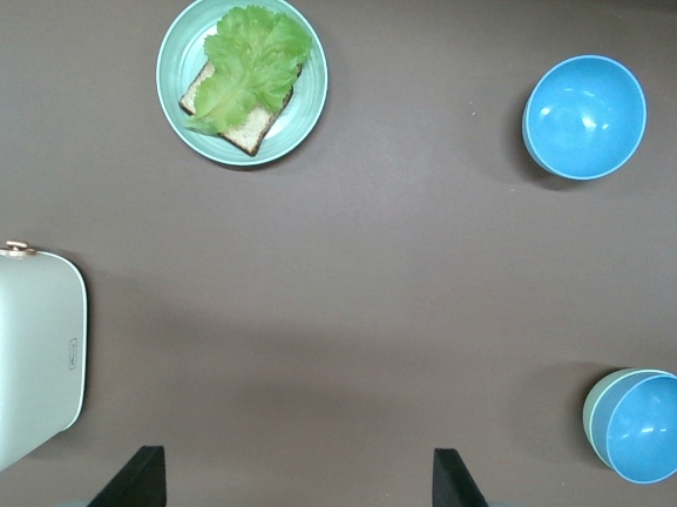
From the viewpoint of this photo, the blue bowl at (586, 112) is 54.3 cm away.
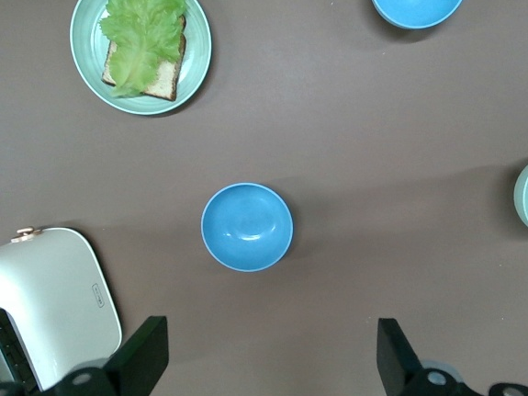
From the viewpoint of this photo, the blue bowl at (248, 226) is 56.7 cm away.
